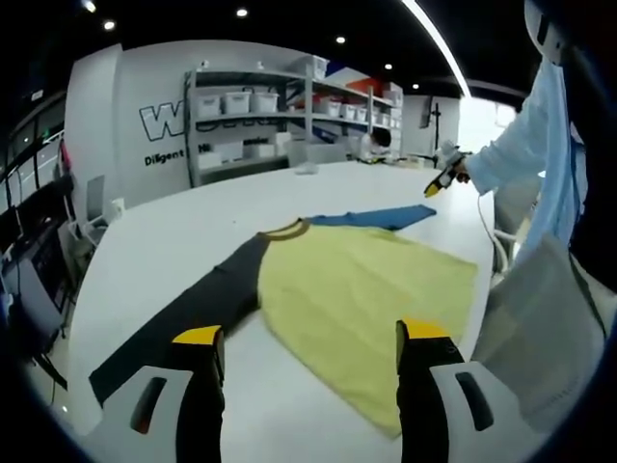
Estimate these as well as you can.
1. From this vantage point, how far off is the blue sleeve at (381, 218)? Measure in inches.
21
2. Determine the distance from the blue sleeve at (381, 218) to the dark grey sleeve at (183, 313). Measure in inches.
20
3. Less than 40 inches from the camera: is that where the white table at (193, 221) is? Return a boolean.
true
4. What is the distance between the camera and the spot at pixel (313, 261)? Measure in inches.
14
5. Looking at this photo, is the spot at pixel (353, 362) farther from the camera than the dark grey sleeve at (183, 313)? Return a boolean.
false
